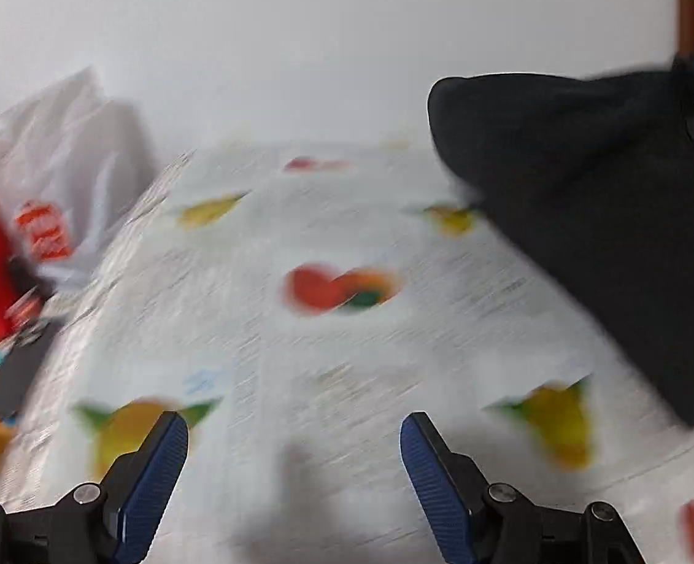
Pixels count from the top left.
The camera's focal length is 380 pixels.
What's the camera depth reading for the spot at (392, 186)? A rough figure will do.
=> about 40cm
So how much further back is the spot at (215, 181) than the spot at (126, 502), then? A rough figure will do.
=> about 33cm
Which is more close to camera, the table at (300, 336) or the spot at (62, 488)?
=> the spot at (62, 488)
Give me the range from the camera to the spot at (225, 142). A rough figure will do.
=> about 49cm
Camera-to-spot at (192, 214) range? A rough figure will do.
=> about 33cm
